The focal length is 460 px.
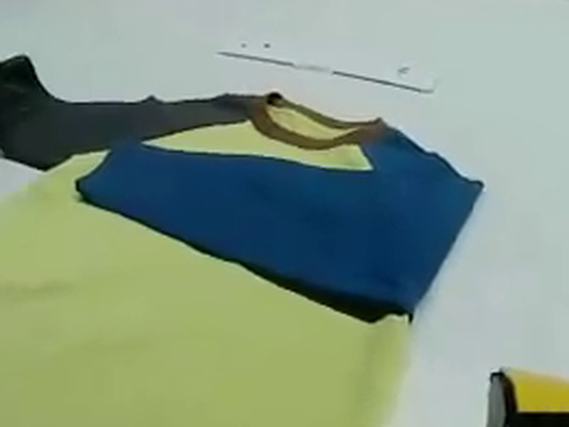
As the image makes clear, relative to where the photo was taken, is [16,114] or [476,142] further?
[16,114]

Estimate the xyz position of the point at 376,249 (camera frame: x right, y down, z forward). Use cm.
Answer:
(6.1, 2.4, 30.1)

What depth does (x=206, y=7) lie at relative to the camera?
2.640ft

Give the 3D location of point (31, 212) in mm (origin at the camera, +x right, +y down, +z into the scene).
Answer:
(-217, 4, 356)

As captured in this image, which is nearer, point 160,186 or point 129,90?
point 160,186

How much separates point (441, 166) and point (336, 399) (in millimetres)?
218

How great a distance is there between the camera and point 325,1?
0.769m

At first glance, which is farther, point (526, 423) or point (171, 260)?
point (171, 260)

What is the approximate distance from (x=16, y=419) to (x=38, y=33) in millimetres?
868

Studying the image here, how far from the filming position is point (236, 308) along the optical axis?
0.279m

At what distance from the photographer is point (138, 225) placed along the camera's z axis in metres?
0.341

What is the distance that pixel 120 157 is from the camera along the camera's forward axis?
0.403 meters

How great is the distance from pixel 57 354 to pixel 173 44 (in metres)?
0.530

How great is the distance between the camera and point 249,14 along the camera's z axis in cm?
73.9

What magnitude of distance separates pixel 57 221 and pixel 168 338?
160 mm

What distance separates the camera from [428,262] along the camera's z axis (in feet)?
0.939

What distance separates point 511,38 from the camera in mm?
597

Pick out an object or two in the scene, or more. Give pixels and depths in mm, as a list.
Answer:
- yellow template (151, 406): 227 mm
- garment (271, 208): 342 mm
